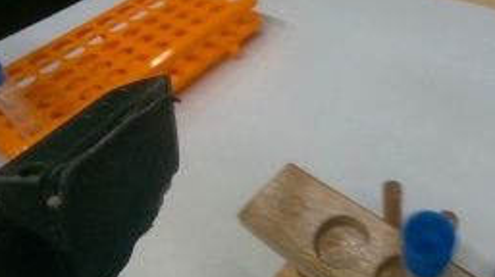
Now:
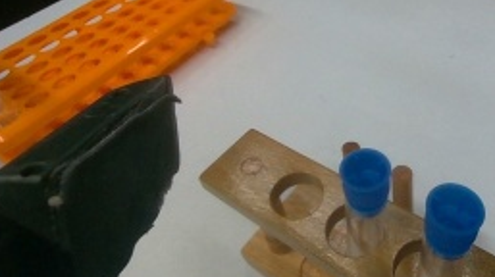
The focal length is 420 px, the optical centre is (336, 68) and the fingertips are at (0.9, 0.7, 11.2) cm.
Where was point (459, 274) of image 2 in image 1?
out of view
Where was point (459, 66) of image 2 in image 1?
[488, 90]
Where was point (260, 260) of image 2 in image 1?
out of view
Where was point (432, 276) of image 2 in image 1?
out of view
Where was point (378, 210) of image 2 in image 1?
[436, 274]
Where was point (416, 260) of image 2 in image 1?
out of view
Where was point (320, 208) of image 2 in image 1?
[366, 257]
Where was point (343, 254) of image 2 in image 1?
out of view
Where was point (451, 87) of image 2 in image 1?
[479, 111]
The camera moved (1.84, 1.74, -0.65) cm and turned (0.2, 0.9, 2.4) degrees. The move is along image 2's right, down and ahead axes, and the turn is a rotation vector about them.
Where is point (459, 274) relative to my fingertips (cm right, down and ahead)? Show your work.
Same point in image 1: out of view, so can't triangulate
Estimated depth ~ 13.3 cm
Right of the camera = (x - centre x) * depth / focal length = (459 - 336) * 13.3 / 420 = 3.9 cm
Down from the camera = (y - centre y) * depth / focal length = (274 - 68) * 13.3 / 420 = 6.5 cm
From the fingertips = (right, down, depth) - fingertips = (3.9, 6.5, 13.3) - (0.9, 0.7, 11.2) = (3.0, 5.8, 2.1) cm
Is that point where the fingertips would close? no
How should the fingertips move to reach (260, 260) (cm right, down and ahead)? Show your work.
Same point in image 1: out of view, so can't triangulate
Estimated depth ~ 22.9 cm
Right of the camera = (x - centre x) * depth / focal length = (260 - 336) * 22.9 / 420 = -4.1 cm
Down from the camera = (y - centre y) * depth / focal length = (260 - 68) * 22.9 / 420 = 10.5 cm
From the fingertips = (right, down, depth) - fingertips = (-4.1, 10.5, 22.9) - (0.9, 0.7, 11.2) = (-5.0, 9.8, 11.7) cm
Is that point where the fingertips would close? no
